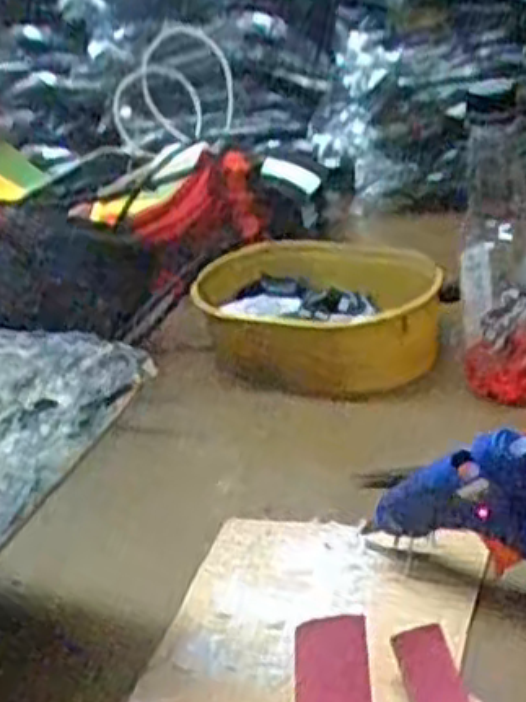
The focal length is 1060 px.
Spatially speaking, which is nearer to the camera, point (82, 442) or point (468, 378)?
point (82, 442)

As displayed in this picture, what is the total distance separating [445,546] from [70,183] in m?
0.689

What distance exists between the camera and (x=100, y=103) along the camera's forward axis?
3.617 ft

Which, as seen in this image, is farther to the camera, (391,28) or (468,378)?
(391,28)

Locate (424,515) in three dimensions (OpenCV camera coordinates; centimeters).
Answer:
(8.2, 8.4, 53.0)

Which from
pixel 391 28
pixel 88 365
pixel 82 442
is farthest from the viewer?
pixel 391 28

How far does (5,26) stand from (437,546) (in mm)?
776

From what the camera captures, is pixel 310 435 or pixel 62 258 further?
pixel 62 258

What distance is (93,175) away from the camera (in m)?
1.090

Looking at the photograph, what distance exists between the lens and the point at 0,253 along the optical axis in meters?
0.775

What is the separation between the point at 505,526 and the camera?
49.8cm

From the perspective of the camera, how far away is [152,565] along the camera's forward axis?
23.97 inches

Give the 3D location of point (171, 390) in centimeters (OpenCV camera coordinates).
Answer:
(-6.6, 2.9, 77.2)

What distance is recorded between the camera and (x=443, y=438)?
26.07 inches

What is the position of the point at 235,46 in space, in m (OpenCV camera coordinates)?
(-0.025, -0.285, 1.024)

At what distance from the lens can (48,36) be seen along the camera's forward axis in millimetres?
1093

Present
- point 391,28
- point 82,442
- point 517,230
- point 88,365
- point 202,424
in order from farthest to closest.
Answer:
point 391,28 → point 202,424 → point 517,230 → point 88,365 → point 82,442

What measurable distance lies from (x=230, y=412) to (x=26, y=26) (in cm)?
56.8

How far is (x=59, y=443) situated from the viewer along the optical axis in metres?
0.454

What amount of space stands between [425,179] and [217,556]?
53.8 centimetres

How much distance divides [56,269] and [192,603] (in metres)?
0.312

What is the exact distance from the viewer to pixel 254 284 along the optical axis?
841 millimetres

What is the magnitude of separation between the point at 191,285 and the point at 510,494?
1.200 feet
